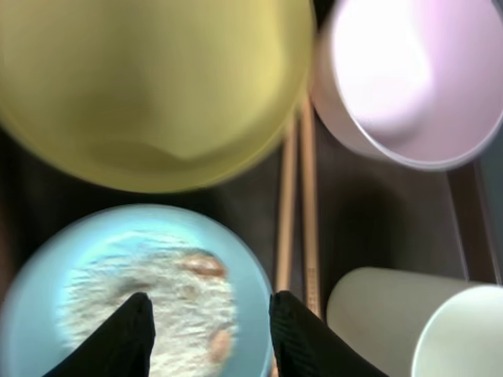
Relative to where the gripper currently aims, the white cup at (413,74) lies 13.8 cm to the right and 4.2 cm up.
Measured left/right from the fingertips, the light blue bowl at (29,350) sits 8.7 cm to the left.
In the gripper's camera frame, the direction toward the light blue bowl is down.
